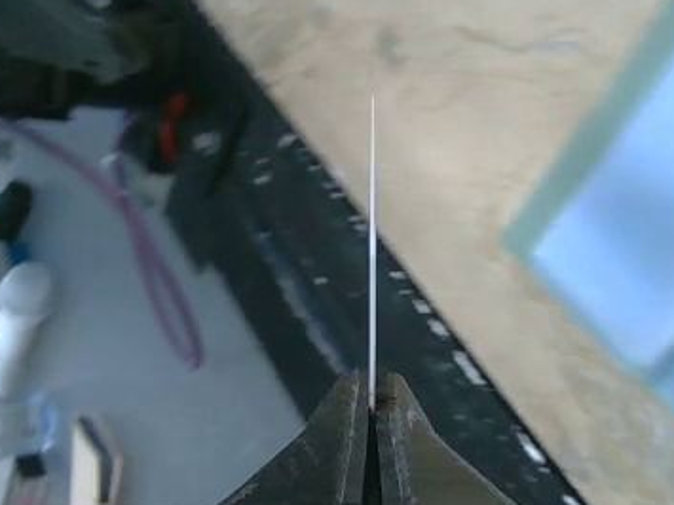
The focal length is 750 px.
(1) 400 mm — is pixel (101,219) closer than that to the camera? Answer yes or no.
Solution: No
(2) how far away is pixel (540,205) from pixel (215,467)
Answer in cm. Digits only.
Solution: 29.9
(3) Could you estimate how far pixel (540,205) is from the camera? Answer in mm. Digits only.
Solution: 281
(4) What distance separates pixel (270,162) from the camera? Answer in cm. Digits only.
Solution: 42.4
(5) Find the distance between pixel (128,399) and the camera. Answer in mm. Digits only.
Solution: 587
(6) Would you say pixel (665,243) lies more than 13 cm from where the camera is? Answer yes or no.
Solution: Yes
